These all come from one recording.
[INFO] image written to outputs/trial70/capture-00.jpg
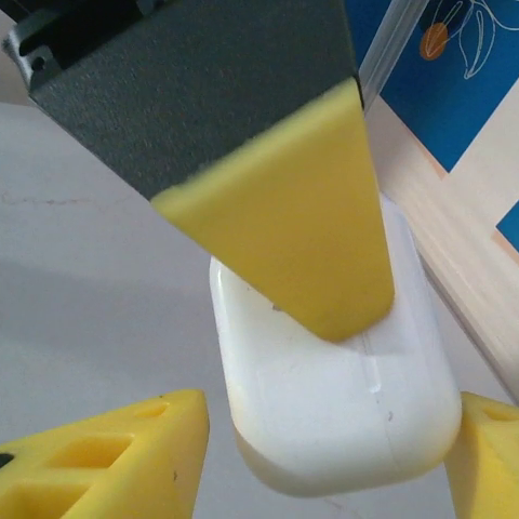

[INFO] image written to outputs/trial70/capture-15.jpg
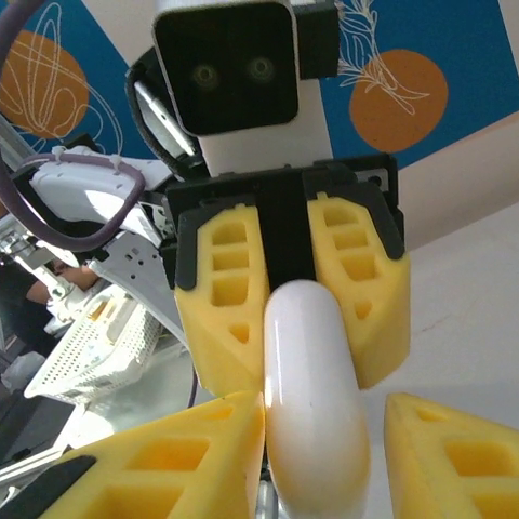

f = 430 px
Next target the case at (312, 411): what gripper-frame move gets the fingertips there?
left 0.002 metres / up 0.012 metres / back 0.011 metres
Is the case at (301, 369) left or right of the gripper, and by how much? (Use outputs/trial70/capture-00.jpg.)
left 0.005 metres
